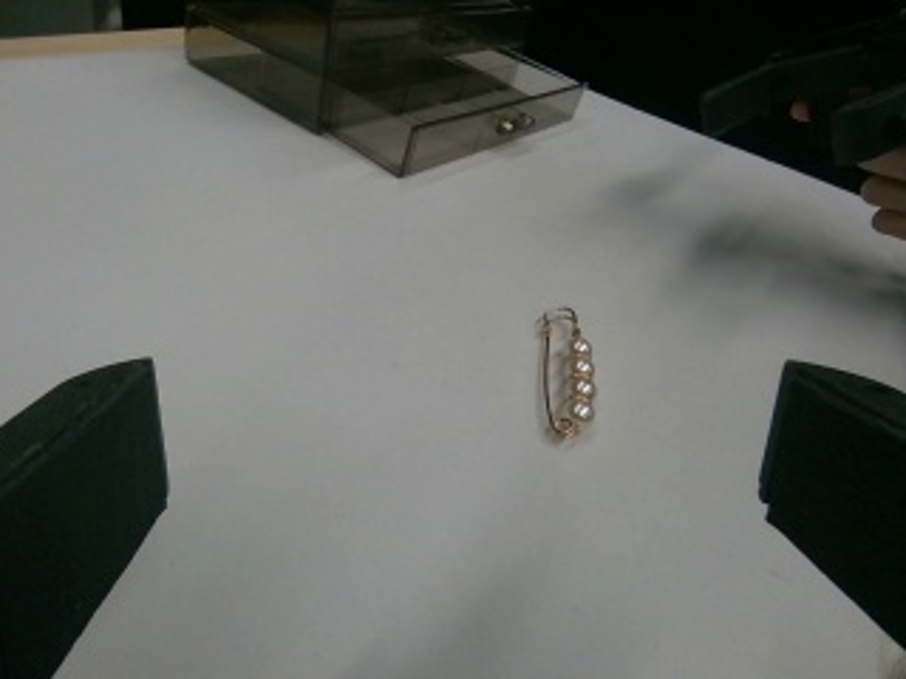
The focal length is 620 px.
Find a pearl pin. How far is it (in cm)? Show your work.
Location: (570, 377)
Edges: (541, 375), (592, 373)
Span in pixels = sqrt((592 - 541)^2 + (375 - 373)^2) = 51 px
Actual span: about 2.0 cm
Distance = focal length * actual span / span in pixels = 620 * 2.0 / 51 = 24.3 cm
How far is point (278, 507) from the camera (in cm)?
18.0
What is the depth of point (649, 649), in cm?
17.1
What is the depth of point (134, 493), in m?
0.08
